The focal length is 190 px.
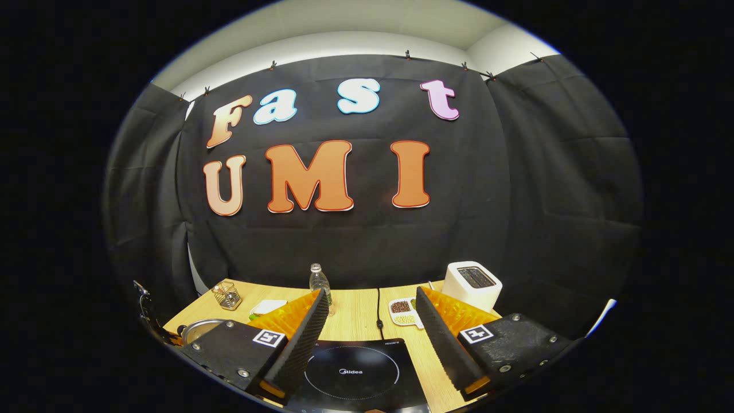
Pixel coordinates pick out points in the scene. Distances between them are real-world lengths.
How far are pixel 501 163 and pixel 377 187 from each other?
644 mm

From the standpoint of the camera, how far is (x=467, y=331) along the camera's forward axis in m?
0.064

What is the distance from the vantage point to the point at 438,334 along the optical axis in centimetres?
7.9

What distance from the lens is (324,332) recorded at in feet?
1.398

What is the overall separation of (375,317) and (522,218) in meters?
0.798

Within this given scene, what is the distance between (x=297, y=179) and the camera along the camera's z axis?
2.199ft

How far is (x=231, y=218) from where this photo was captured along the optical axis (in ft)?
2.196

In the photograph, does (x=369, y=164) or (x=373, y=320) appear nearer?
(x=373, y=320)

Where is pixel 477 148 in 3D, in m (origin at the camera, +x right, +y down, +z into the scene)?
(0.503, -0.326, 0.687)

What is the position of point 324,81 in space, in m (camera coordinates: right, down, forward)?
(-0.204, -0.696, 0.634)

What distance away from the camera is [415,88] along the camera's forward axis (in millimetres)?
653

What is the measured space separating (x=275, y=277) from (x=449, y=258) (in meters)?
0.793

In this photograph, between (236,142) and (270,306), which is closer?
(270,306)

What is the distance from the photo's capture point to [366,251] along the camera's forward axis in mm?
714

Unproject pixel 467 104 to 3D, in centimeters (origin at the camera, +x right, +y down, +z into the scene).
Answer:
(50.1, -60.8, 66.6)

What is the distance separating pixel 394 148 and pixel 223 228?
881mm

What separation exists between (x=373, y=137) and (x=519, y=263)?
939 mm

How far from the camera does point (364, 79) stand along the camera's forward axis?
642mm

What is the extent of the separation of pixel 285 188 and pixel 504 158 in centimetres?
103.3

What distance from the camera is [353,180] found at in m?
0.684
